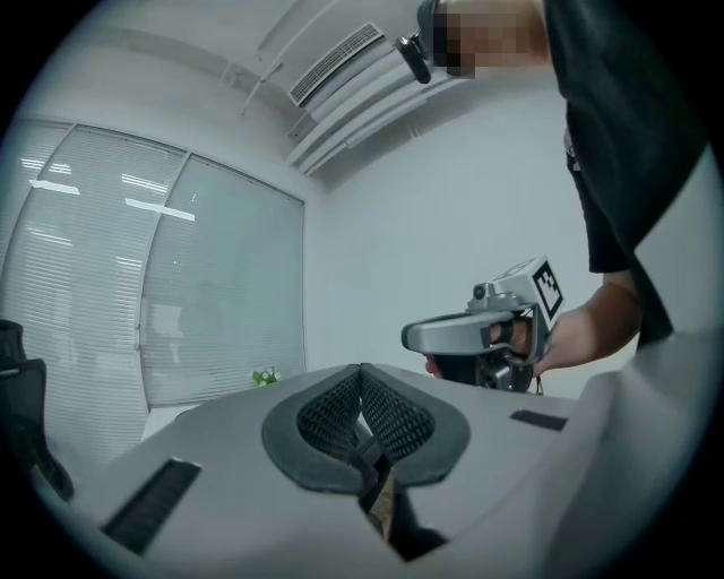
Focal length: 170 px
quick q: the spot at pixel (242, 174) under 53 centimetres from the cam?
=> no
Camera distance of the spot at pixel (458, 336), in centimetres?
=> Depth: 13.6 centimetres.
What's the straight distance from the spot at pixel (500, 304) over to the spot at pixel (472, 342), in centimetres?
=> 7.0 centimetres or so.
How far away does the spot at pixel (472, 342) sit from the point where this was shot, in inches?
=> It's about 5.2 inches away.
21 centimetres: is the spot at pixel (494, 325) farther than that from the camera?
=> no
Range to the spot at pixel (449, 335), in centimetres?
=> Around 13.8 centimetres.
